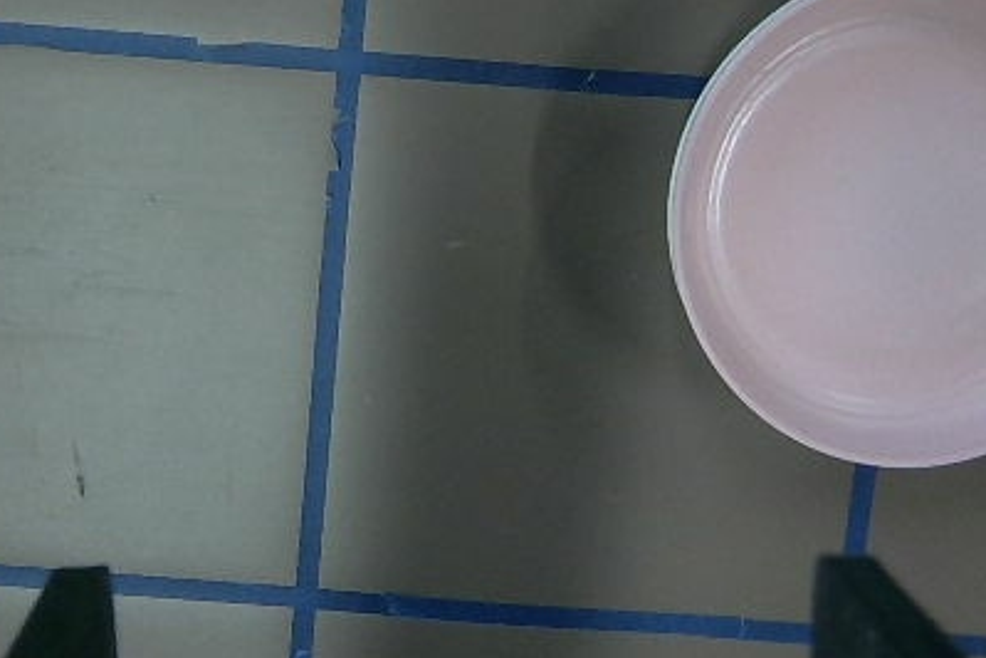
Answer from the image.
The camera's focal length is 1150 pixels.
Pointing the fingers straight at the pink plate seen at 913,184 calls for a shift of 0.216 m right and 0.017 m up.
The forward offset of the pink plate seen at 913,184 from the gripper's fingertips along the approach axis is 0.332 m.
